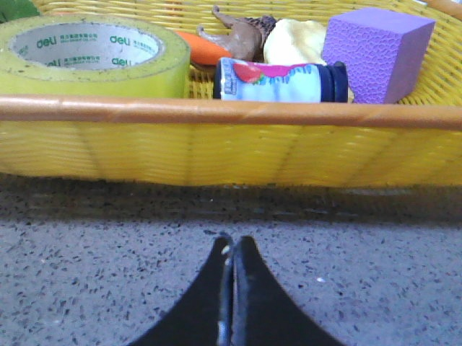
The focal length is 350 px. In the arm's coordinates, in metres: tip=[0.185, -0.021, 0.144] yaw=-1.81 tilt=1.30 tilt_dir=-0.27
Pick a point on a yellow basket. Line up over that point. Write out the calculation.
Yellow basket: pixel (198, 140)
Going straight down, the gripper lands at: (226, 334)
Offset right in the picture: about -0.016 m
Offset up in the picture: about 0.053 m
Picture right, in the arm's axes = (cos(yaw), sin(yaw)) = (cos(-1.81), sin(-1.81)) = (-0.237, -0.972)
Picture up, in the arm's axes = (-sin(yaw), cos(yaw)) = (0.972, -0.237)
Move = offset right * picture right + offset up * picture up = -0.016 * (-0.237, -0.972) + 0.053 * (0.972, -0.237) = (0.055, 0.003) m
Goal = tip + move = (0.185, -0.021) + (0.055, 0.003) = (0.240, -0.018) m
Length of the move = sqrt(0.055^2 + 0.003^2) = 0.055 m
Lined up before moving (within 0.02 m)? 0.055 >= 0.02, so no
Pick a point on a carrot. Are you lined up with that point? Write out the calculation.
Carrot: pixel (206, 53)
Going straight down, the gripper lands at: (226, 334)
Offset right in the picture: about -0.017 m
Offset up in the picture: about 0.206 m
Picture right, in the arm's axes = (cos(yaw), sin(yaw)) = (cos(-1.81), sin(-1.81)) = (-0.237, -0.972)
Picture up, in the arm's axes = (-sin(yaw), cos(yaw)) = (0.972, -0.237)
Move = offset right * picture right + offset up * picture up = -0.017 * (-0.237, -0.972) + 0.206 * (0.972, -0.237) = (0.204, -0.032) m
Goal = tip + move = (0.185, -0.021) + (0.204, -0.032) = (0.389, -0.053) m
Length of the move = sqrt(0.204^2 + (-0.032)^2) = 0.206 m
Lined up (within 0.02 m)? 0.206 >= 0.02, so no
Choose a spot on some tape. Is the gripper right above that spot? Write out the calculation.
Tape: pixel (71, 54)
Going straight down, the gripper lands at: (226, 334)
Offset right in the picture: about -0.105 m
Offset up in the picture: about 0.162 m
Picture right, in the arm's axes = (cos(yaw), sin(yaw)) = (cos(-1.81), sin(-1.81)) = (-0.237, -0.972)
Picture up, in the arm's axes = (-sin(yaw), cos(yaw)) = (0.972, -0.237)
Move = offset right * picture right + offset up * picture up = -0.105 * (-0.237, -0.972) + 0.162 * (0.972, -0.237) = (0.182, 0.064) m
Goal = tip + move = (0.185, -0.021) + (0.182, 0.064) = (0.367, 0.043) m
Length of the move = sqrt(0.182^2 + 0.064^2) = 0.193 m
Lined up (within 0.02 m)? 0.193 >= 0.02, so no
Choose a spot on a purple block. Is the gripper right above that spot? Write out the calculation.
Purple block: pixel (380, 43)
Going straight down, the gripper lands at: (226, 334)
Offset right in the picture: about 0.106 m
Offset up in the picture: about 0.176 m
Picture right, in the arm's axes = (cos(yaw), sin(yaw)) = (cos(-1.81), sin(-1.81)) = (-0.237, -0.972)
Picture up, in the arm's axes = (-sin(yaw), cos(yaw)) = (0.972, -0.237)
Move = offset right * picture right + offset up * picture up = 0.106 * (-0.237, -0.972) + 0.176 * (0.972, -0.237) = (0.146, -0.145) m
Goal = tip + move = (0.185, -0.021) + (0.146, -0.145) = (0.331, -0.166) m
Length of the move = sqrt(0.146^2 + (-0.145)^2) = 0.206 m
Lined up (within 0.02 m)? 0.206 >= 0.02, so no
